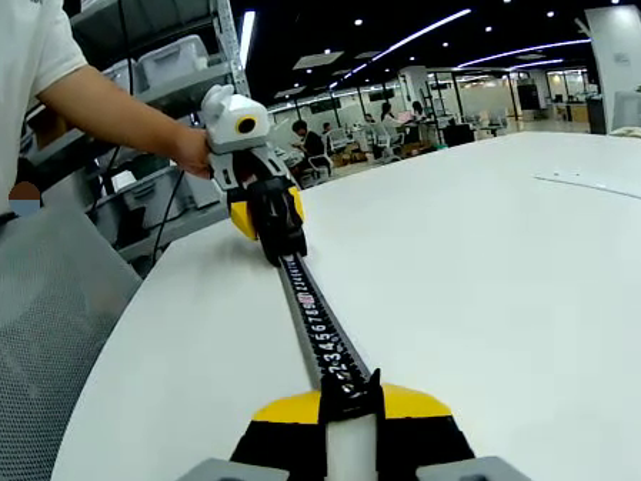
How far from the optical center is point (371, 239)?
30.6cm

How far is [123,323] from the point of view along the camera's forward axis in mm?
284

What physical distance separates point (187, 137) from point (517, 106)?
6.156m

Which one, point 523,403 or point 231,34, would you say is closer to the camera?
point 523,403

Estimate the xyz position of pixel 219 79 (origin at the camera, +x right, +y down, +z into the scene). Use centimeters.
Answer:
(-41.5, -63.5, 103.4)

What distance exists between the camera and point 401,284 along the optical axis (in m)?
0.207

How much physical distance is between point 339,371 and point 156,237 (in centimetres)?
115.8

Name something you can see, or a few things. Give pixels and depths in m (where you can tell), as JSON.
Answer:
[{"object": "white power strip", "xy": [621, 196]}, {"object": "case", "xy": [280, 234], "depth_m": 0.299}]

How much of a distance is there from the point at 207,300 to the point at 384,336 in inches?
7.37

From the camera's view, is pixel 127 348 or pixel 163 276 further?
pixel 163 276

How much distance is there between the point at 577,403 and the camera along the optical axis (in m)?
0.074

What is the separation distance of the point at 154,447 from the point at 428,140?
495.7cm

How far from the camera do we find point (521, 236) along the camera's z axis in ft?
0.700

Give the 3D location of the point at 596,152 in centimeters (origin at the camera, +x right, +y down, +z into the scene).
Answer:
(55.5, -19.1, 40.7)

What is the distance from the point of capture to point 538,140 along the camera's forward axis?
2.109 ft

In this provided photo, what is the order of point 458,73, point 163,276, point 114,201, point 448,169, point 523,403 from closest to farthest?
point 523,403
point 163,276
point 448,169
point 114,201
point 458,73

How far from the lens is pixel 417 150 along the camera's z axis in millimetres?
4283

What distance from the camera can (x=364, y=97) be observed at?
204.98 inches
